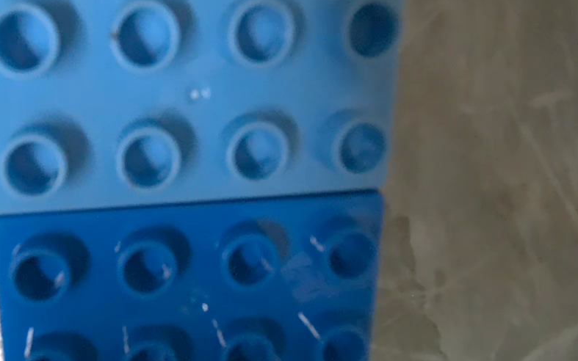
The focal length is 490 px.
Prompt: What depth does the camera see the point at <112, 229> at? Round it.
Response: About 7 centimetres

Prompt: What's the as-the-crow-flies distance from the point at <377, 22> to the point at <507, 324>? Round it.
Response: About 11 centimetres

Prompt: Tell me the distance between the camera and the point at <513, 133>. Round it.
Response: About 14 centimetres

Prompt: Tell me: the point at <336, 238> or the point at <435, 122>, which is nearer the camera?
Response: The point at <336, 238>

